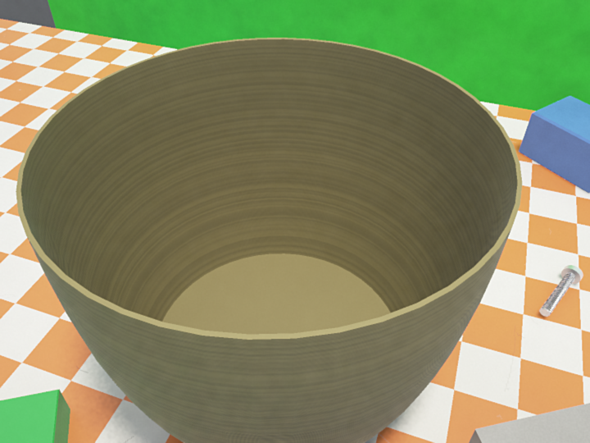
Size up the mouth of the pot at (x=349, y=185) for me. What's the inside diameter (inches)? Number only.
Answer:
7
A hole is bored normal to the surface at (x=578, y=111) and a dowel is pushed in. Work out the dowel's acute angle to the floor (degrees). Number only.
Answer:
90
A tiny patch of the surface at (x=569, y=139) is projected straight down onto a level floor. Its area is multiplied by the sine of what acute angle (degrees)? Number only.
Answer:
1
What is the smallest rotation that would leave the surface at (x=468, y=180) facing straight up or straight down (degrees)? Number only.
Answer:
88
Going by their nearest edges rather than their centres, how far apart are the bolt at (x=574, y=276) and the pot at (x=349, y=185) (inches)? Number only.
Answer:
3
